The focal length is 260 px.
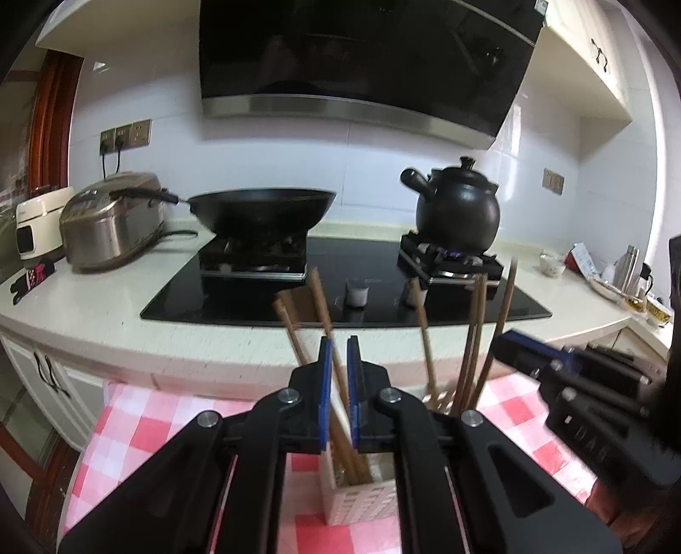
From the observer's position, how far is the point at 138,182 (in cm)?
48.7

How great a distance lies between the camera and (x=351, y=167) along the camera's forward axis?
0.77m

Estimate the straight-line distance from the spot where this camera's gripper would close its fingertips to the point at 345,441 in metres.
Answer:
0.08

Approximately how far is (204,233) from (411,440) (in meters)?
0.85

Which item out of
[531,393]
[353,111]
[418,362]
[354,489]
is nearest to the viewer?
[354,489]

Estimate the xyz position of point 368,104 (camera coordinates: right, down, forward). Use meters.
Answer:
(0.079, -0.477, 0.594)

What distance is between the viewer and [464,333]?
1.232ft

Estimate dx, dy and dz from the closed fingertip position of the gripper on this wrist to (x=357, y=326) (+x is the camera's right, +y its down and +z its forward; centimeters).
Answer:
(2.6, 3.1, 24.2)

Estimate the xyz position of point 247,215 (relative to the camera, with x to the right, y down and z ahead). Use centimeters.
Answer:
(-15.0, -10.6, 40.4)

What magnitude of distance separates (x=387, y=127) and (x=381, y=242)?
376mm

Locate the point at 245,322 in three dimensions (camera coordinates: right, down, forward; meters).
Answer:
(-0.132, 0.059, 0.350)

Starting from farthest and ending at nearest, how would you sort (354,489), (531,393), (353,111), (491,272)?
(353,111)
(491,272)
(531,393)
(354,489)

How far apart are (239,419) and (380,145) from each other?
2.760ft

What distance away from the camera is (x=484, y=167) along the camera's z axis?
814 mm

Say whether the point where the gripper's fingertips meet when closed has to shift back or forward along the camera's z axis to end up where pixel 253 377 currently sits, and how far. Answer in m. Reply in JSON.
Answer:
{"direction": "forward", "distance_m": 0.162}

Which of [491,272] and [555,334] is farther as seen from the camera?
[491,272]

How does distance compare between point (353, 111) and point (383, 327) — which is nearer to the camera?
point (383, 327)

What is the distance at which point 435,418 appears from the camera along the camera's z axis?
7.5cm

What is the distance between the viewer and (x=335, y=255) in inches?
24.89

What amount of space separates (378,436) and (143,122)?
1.03 metres

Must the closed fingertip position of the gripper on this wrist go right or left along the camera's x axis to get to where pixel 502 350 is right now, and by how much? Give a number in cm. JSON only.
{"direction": "right", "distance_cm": 10.1}

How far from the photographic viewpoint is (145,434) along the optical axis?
0.775 feet

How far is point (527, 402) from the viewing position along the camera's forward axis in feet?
1.11

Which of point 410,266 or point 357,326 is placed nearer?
point 357,326

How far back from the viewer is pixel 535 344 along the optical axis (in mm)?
122

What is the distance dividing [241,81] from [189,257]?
1.559 feet

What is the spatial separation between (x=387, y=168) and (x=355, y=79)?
31.6 cm
